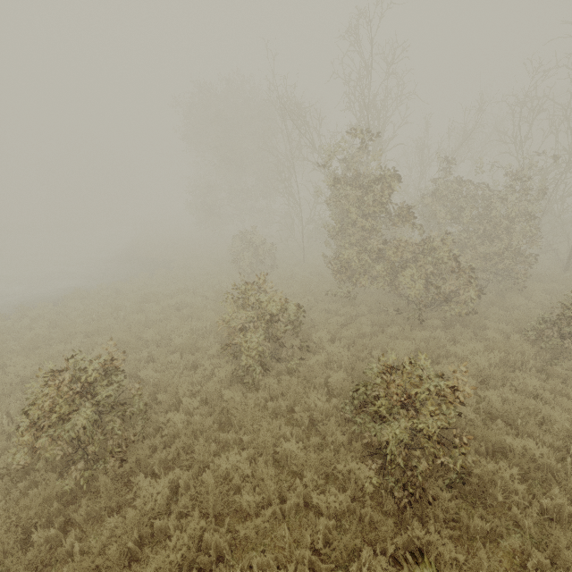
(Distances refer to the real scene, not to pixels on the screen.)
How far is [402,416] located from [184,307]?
1067 centimetres

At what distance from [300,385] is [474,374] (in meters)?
4.27

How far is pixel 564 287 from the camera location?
11883mm

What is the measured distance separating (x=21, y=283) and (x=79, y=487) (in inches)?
812

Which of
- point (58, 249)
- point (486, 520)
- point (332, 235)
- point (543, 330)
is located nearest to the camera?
point (486, 520)

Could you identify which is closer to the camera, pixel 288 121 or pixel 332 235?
pixel 332 235

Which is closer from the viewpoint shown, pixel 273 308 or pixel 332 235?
pixel 273 308

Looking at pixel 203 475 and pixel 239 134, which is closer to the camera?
pixel 203 475

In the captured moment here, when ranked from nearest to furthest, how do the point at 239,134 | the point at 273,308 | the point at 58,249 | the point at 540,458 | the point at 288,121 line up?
1. the point at 540,458
2. the point at 273,308
3. the point at 239,134
4. the point at 58,249
5. the point at 288,121

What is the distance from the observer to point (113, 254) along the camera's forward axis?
92.0 ft

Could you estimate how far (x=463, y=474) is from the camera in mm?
4566

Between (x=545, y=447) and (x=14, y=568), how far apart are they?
27.2 feet

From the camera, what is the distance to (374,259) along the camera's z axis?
10.6 metres

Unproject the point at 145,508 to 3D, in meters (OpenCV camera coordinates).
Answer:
(-2.06, 3.25, 4.19)

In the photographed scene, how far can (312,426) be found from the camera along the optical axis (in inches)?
244

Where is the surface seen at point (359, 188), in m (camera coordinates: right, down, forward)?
(2.51, -3.33, 9.72)

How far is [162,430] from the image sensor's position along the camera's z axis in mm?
6312

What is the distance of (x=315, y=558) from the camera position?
12.2 feet

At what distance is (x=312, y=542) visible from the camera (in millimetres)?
4148
